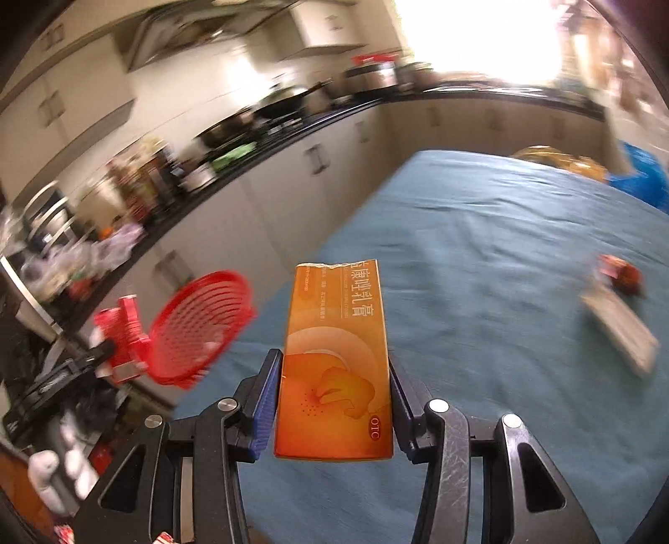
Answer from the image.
Query: How far does the basket at column 197, row 331 lie from the point of view of this shot in mm? Number only.
Result: 428
Query: Is the orange medicine box at column 337, row 356 at a shallower depth than the blue table at column 481, row 250? Write 1 for yes and 0 for no.
Result: 1
Query: Say the depth of the red packet at column 123, row 331. Use mm. Number only.
Result: 206
